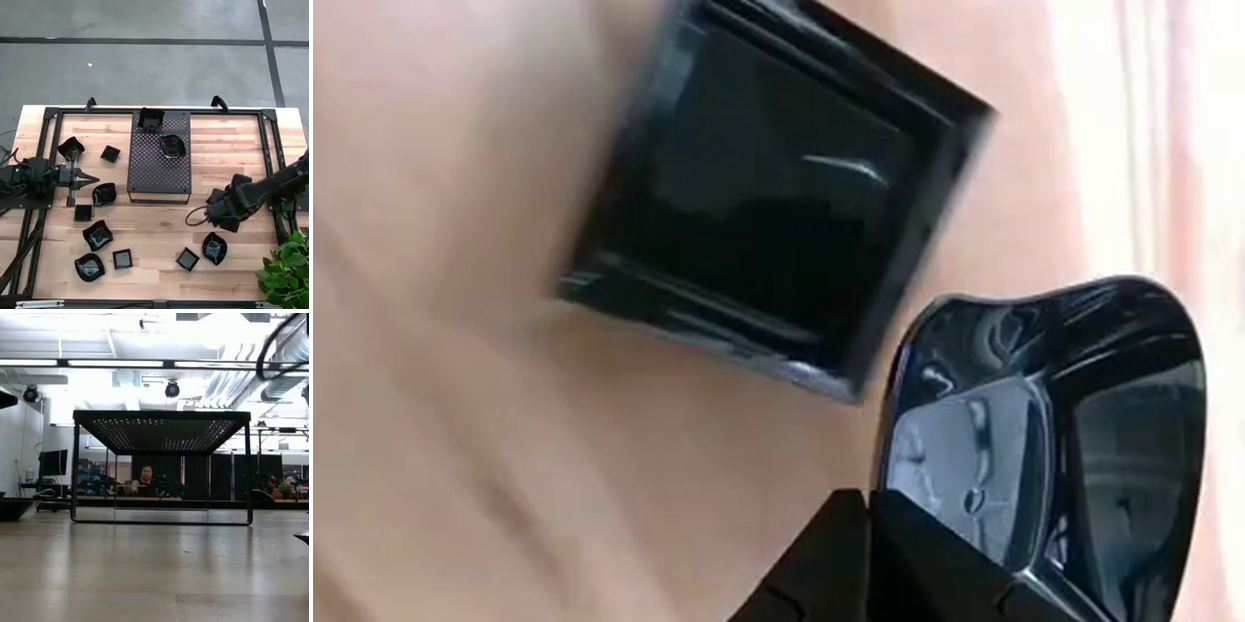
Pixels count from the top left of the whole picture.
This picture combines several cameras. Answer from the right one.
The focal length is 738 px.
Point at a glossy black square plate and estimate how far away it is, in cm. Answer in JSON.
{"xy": [773, 198], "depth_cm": 14.1}
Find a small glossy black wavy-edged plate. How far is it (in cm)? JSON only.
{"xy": [1062, 446], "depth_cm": 12.6}
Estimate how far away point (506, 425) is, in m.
0.146
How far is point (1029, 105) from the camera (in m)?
0.159
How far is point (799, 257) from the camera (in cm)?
14.6
